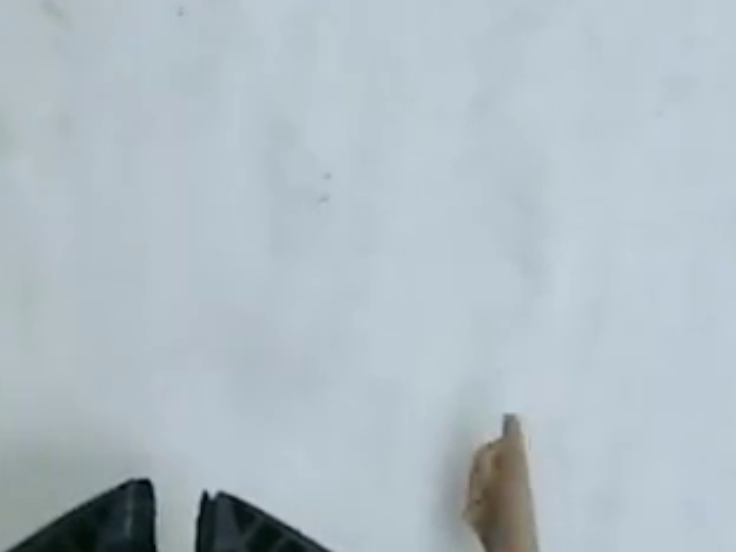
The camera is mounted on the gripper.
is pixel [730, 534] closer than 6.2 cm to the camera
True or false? false
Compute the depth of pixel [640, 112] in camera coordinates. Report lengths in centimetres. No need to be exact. 17 cm, roughly.
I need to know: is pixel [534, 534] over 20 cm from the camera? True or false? false
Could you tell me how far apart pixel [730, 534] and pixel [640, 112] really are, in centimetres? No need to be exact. Roughly 6 cm.
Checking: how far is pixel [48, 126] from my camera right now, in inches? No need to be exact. 6 in from the camera.
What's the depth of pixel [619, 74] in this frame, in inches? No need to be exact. That's 7 in.
